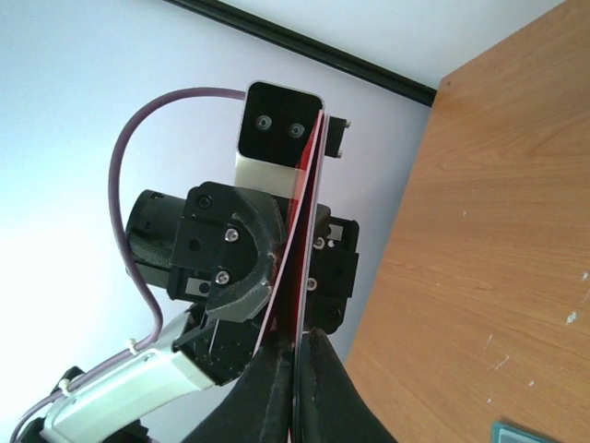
Question: Estimate the depth separation of the surface at (408, 389) relative to the surface at (501, 412). Answer in inches. Number only.
Answer: 6.0

Question: Along the viewing direction, how far away is the surface at (82, 235)? Answer in inches. Number only.
Answer: 28.5

Question: How far away does the surface at (54, 158) sit from the point where this was shot? Answer in inches. Number only.
Answer: 28.0

Question: Who's closer to the camera, the surface at (518, 28) or the surface at (88, 407)?
Answer: surface at (88, 407)

Question: What depth would a depth sensor at the camera report for the surface at (518, 94)? Answer in inches. Number only.
Answer: 18.9

Question: Estimate the true distance between the surface at (82, 235) and the surface at (54, 158). Answer in inches. Number only.
Answer: 6.4

Question: Distance, the surface at (408, 389) to the surface at (518, 94)? Answer in inches. Number only.
Answer: 16.9

